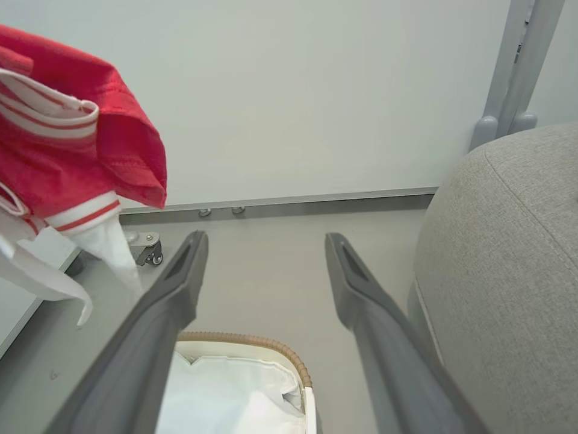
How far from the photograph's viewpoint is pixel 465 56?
20.63 inches

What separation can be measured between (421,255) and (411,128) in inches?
11.41

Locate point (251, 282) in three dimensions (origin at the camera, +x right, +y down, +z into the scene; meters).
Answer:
(-0.082, 0.145, 0.650)

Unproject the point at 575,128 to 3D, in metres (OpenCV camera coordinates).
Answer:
(0.293, -0.090, 0.320)

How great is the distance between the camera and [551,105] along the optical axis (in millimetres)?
570

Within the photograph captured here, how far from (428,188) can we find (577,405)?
558 mm

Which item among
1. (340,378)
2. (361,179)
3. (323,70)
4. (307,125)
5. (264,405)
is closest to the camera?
(264,405)

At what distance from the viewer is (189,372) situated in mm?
420

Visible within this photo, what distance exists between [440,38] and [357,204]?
1.325ft

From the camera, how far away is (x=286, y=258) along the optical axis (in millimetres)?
692

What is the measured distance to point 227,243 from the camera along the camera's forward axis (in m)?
0.76

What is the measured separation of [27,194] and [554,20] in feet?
2.38

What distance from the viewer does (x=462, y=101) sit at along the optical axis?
0.57 metres

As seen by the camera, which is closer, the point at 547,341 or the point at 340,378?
the point at 547,341

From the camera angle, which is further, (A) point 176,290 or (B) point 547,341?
(B) point 547,341

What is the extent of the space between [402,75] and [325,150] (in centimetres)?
19.6

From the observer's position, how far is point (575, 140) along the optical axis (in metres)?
0.30

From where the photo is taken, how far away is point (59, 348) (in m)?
0.57

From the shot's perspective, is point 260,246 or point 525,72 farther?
point 260,246

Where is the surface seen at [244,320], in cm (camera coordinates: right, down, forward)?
(-8.8, 20.6, 58.2)

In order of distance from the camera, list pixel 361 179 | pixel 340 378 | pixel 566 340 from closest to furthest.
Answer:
pixel 566 340 → pixel 340 378 → pixel 361 179

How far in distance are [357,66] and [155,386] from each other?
586 millimetres

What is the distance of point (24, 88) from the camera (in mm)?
120
